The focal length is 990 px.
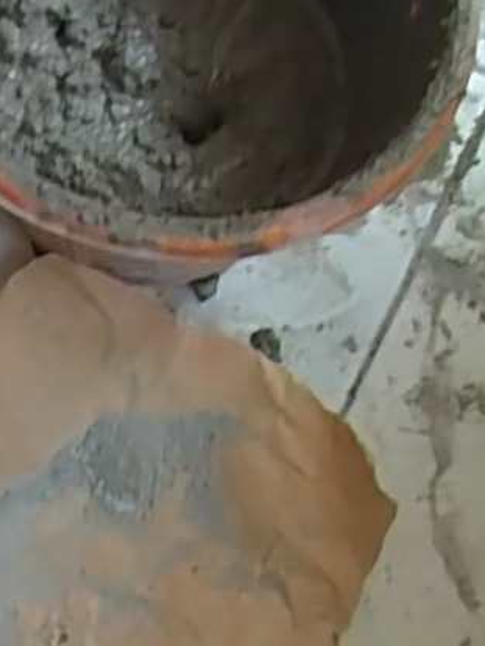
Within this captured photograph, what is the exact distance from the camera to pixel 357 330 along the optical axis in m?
0.596

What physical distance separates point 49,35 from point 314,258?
0.682 feet

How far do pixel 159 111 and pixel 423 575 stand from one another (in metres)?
0.292

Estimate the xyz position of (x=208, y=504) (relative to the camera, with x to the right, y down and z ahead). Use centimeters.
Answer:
(-2.0, 10.0, 55.3)

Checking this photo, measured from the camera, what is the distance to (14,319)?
53.5cm

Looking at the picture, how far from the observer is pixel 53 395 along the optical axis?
54.8 cm

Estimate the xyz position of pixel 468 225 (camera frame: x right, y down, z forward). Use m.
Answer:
(0.140, -0.061, 0.623)

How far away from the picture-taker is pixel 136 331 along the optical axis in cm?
55.0

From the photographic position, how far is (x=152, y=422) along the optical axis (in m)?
0.557

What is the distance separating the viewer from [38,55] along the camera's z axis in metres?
0.505

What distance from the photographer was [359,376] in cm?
58.7

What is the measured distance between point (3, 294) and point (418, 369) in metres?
0.245

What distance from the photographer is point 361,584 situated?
543mm

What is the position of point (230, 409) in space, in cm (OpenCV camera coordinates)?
(-0.8, 4.8, 56.0)

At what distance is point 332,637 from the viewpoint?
541 millimetres

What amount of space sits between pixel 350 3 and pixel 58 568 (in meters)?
0.341

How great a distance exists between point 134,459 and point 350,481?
4.68 inches

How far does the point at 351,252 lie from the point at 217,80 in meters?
0.137
